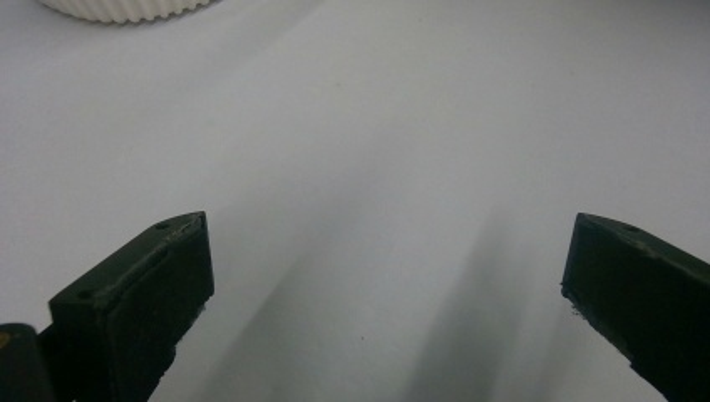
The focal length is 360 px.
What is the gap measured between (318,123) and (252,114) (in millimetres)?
30

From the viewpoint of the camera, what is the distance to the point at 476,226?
0.137 m

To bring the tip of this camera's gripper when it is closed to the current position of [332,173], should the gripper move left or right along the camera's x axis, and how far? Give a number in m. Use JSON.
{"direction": "left", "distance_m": 0.019}

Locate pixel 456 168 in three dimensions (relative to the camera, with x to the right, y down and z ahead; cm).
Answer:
(4.2, -1.4, 15.0)

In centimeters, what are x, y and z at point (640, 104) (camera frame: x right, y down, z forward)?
(13.7, -4.7, 17.4)

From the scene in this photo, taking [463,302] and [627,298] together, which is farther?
[463,302]

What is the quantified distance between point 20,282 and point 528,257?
0.175 m

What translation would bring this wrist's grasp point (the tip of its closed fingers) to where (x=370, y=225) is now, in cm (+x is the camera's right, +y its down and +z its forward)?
(-0.4, 0.1, 2.2)

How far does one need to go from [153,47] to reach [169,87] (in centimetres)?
3.2

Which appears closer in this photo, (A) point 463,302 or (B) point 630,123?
(A) point 463,302

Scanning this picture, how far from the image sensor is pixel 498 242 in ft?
0.442

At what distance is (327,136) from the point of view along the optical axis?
15.6cm

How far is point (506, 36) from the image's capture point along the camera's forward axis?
0.196 meters

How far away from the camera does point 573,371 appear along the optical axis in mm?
113

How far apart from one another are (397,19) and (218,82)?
102 millimetres

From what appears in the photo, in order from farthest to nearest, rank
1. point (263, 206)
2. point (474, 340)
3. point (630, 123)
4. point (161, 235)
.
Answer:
1. point (630, 123)
2. point (263, 206)
3. point (474, 340)
4. point (161, 235)

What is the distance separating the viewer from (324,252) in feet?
0.425

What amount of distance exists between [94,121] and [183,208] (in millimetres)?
63

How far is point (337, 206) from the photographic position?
0.456 feet

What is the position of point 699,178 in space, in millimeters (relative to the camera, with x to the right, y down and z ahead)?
(146, -10, 153)

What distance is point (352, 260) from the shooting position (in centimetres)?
12.8

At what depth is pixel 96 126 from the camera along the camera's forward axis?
0.154 metres

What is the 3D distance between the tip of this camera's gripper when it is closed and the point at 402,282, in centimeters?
2.5

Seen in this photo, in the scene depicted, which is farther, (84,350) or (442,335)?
(442,335)

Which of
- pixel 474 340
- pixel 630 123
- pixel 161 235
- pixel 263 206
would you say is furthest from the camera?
pixel 630 123

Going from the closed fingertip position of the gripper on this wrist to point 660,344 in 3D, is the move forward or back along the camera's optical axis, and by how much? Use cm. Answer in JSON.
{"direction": "back", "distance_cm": 4.9}
